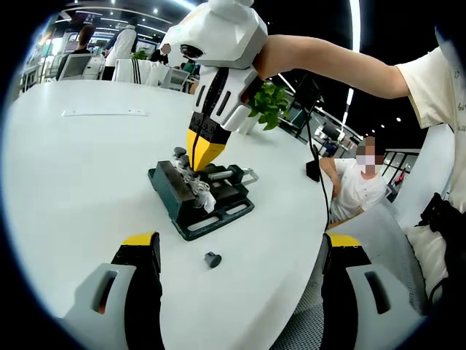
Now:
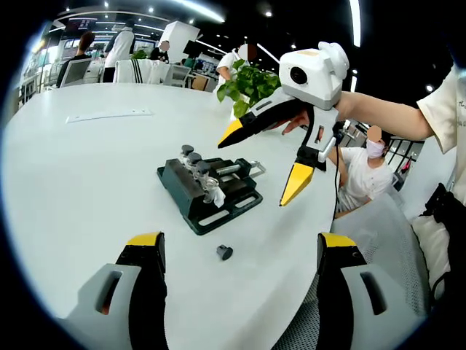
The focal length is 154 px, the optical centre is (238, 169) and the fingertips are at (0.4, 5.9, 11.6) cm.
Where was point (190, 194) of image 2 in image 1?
[180, 197]
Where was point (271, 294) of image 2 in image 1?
[266, 302]
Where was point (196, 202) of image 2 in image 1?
[185, 206]
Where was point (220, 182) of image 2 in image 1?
[211, 187]
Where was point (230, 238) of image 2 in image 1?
[219, 245]
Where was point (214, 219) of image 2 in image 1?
[203, 224]
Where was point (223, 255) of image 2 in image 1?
[211, 263]
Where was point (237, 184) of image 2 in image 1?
[229, 191]
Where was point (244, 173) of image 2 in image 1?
[236, 179]
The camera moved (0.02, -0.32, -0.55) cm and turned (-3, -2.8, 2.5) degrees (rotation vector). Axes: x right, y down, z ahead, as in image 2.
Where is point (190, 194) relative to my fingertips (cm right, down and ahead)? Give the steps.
In image 1: (180, 197)
Lens distortion: small
Corrected for the turn = (180, 197) rotated by (3, 2.8, -2.5) degrees = (190, 191)
Shift in y = 191 − 194 = -3 px, too small to triangulate
Estimated depth ≈ 17.4 cm
Right of the camera ≈ -5.7 cm
Down from the camera ≈ 2.9 cm
From the fingertips = (right, down, depth) − fingertips = (-5.7, 2.9, 17.4) − (0.4, 5.9, 11.6) = (-6.1, -3.0, 5.8) cm
Is that point where the fingertips would close? no
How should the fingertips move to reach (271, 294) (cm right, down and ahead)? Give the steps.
In image 1: (266, 302)
Lens distortion: too large to triangulate
Estimated depth ≈ 13.8 cm
Right of the camera ≈ 4.1 cm
Down from the camera ≈ 15.1 cm
From the fingertips = (right, down, depth) − fingertips = (4.1, 15.1, 13.8) − (0.4, 5.9, 11.6) = (3.7, 9.2, 2.2) cm
Is that point where the fingertips would close? no
